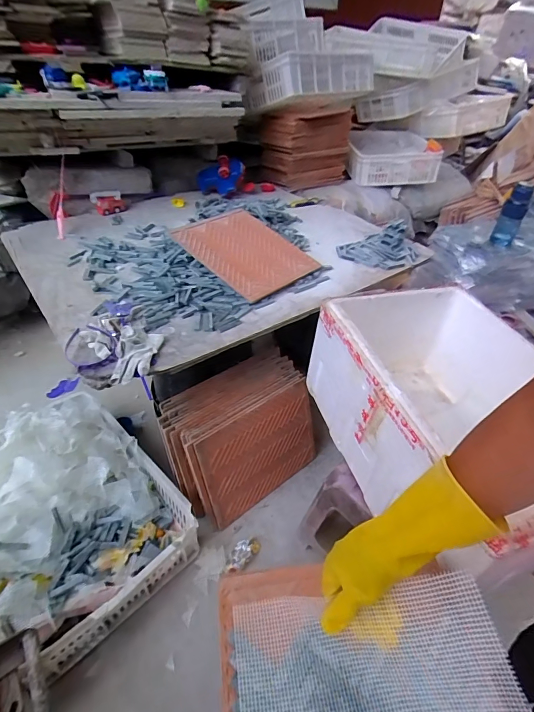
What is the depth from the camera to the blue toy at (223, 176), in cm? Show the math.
Edge pixels: (197, 176), (244, 176)
Real size parallel to the image plane ≈ 18.0 cm
Size in pixels = 244 - 197 = 47 px
Focal length ≈ 380 px
Depth = focal length · real size / size in pixels = 380 · 18.0 / 47 = 145.5 cm
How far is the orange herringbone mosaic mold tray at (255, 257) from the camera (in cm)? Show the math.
Edge pixels: (171, 232), (321, 267)
Real size parallel to the image plane ≈ 41.9 cm
Size in pixels = √((321 - 171)² + (267 - 232)²) = 154 px
Depth = focal length · real size / size in pixels = 380 · 41.9 / 154 = 103.4 cm
